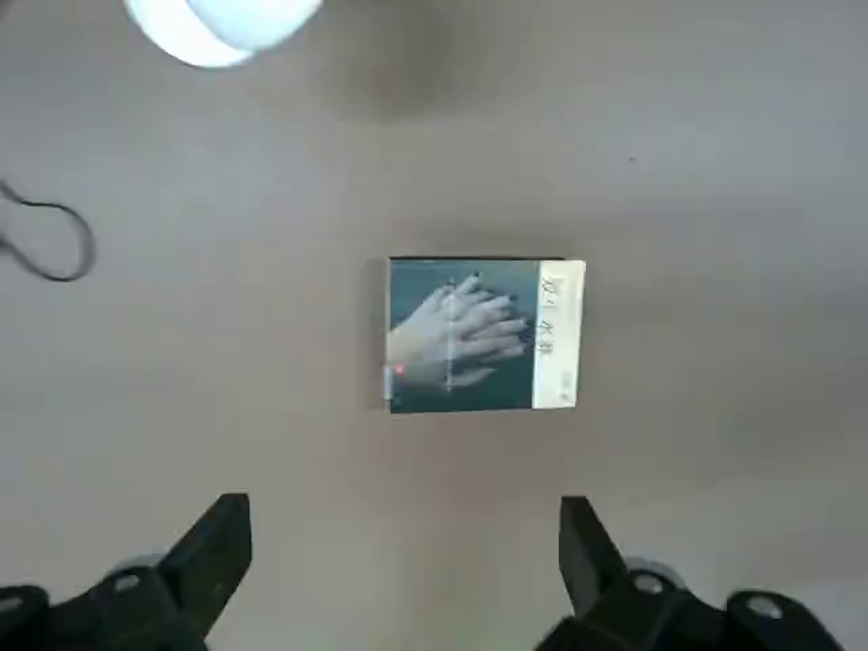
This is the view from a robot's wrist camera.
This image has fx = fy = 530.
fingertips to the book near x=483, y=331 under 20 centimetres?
Nope
